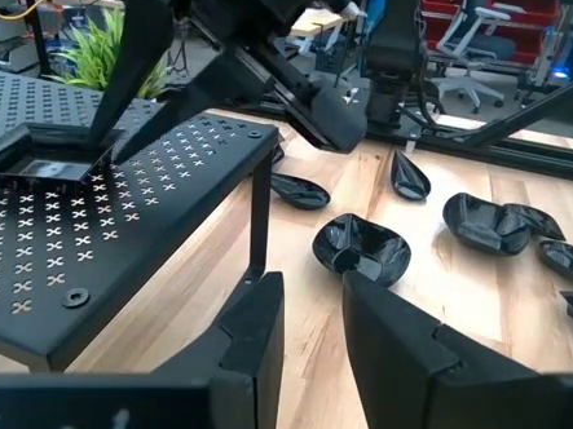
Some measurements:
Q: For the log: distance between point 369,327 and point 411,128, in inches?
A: Roughly 23.7 inches.
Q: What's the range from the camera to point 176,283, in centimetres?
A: 35.4 centimetres from the camera.
